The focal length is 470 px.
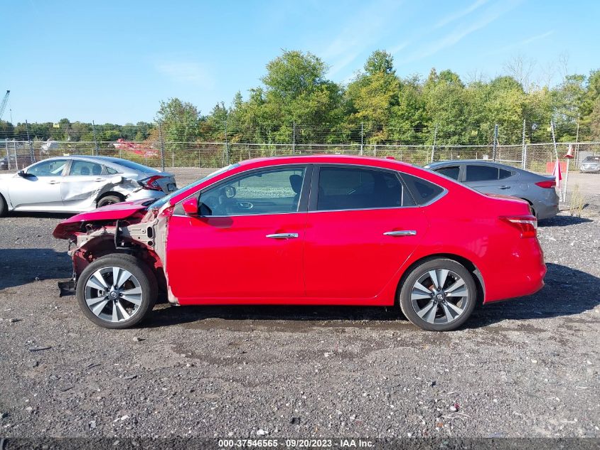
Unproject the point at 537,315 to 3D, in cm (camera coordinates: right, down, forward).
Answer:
(248, 94, 496)

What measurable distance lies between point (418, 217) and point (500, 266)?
2.95 ft

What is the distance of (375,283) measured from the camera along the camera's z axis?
4383mm

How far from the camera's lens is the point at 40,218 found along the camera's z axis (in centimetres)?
1110

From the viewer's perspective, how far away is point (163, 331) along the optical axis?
4511 millimetres

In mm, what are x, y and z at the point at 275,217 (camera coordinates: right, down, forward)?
(-226, -66, 4367)

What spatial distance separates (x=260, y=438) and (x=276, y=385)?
650 mm

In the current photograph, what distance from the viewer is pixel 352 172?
4508mm

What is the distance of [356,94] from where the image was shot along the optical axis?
163 feet

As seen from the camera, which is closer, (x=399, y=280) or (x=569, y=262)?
(x=399, y=280)

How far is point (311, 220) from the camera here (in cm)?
435

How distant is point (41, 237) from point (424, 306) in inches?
298

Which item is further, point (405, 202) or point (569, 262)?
point (569, 262)

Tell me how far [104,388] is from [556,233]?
8.93m

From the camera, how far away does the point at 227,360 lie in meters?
3.89

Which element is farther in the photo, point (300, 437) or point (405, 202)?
point (405, 202)

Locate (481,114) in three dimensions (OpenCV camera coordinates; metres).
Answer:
(16.45, -10.04, 42.95)

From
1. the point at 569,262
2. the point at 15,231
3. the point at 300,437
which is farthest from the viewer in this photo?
the point at 15,231

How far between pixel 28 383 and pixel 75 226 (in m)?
1.73

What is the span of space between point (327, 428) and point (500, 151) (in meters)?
31.6

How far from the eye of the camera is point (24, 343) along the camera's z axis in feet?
13.9

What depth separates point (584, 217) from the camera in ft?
38.5

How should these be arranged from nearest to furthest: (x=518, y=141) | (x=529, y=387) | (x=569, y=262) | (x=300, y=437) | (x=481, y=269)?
(x=300, y=437), (x=529, y=387), (x=481, y=269), (x=569, y=262), (x=518, y=141)
